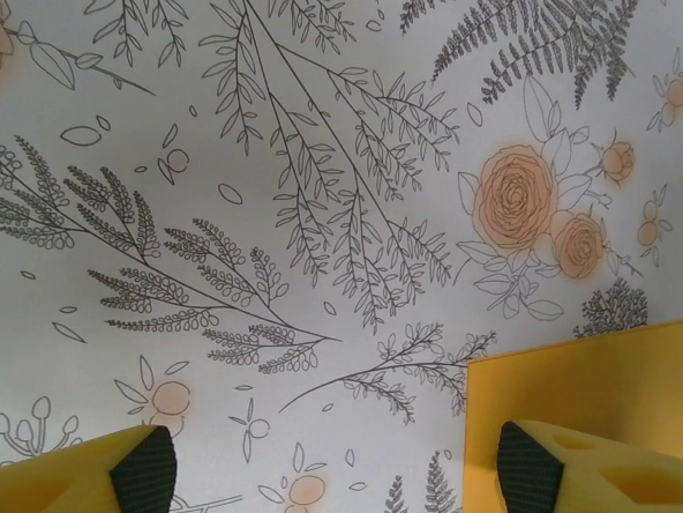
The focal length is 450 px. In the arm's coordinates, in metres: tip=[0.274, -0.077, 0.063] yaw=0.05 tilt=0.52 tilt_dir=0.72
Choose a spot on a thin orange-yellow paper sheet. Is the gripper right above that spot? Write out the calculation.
Thin orange-yellow paper sheet: pixel (616, 386)
Where the gripper would land: (266, 368)
Gap right in the picture ≈ 0.167 m
Gap up in the picture ≈ -0.035 m
Picture right, in the arm's axes = (cos(yaw), sin(yaw)) = (cos(0.05), sin(0.05)) = (0.999, 0.050)
Picture up, in the arm's axes = (-sin(yaw), cos(yaw)) = (-0.050, 0.999)
Move = gap right · picture right + gap up · picture up = 0.167 · (0.999, 0.050) + (-0.035) · (-0.050, 0.999) = (0.169, -0.027) m
Target = tip + move = (0.274, -0.077) + (0.169, -0.027) = (0.443, -0.104) m
Distance to move = √(0.169² + (-0.027)²) = 0.171 m
Lined up (within 0.02 m)? 0.171 ≥ 0.02, so no
